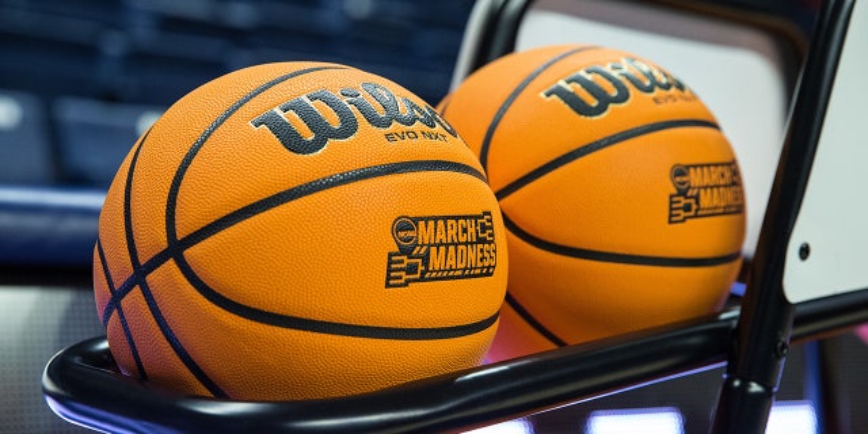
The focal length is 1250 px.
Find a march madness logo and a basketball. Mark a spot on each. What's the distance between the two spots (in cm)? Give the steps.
March madness logo: at (441, 248), depth ~ 75.0 cm
Basketball: at (297, 242), depth ~ 72.4 cm
Gap in the image plane ~ 8.4 cm
Depth gap = 75.0 - 72.4 = 2.6 cm
Distance = sqrt(gap in the image plane**2 + depth gap**2) = sqrt(8.4**2 + 2.6**2) = 8.8 cm
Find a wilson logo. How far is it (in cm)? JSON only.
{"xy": [339, 115], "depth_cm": 75.8}
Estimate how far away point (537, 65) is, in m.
0.96
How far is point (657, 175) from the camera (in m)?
0.90
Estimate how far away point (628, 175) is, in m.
0.90
